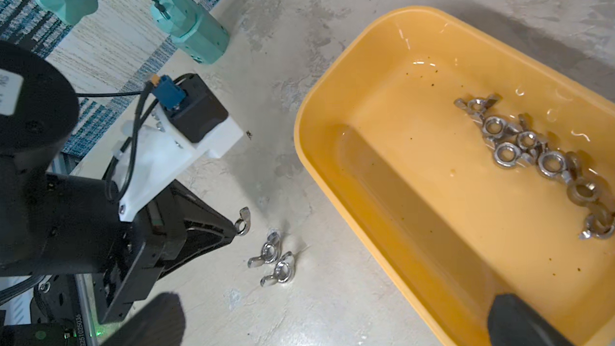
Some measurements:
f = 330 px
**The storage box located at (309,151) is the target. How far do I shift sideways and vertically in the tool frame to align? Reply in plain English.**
In gripper coordinates, pointing the fingers straight at the storage box located at (309,151) calls for a shift of 2.4cm left and 5.9cm down.

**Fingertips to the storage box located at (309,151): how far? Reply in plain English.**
From the fingertips, the distance to the storage box located at (309,151) comes to 19.9cm.

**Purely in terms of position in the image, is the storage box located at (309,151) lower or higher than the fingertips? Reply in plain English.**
In the image, the storage box located at (309,151) appears higher than the fingertips.

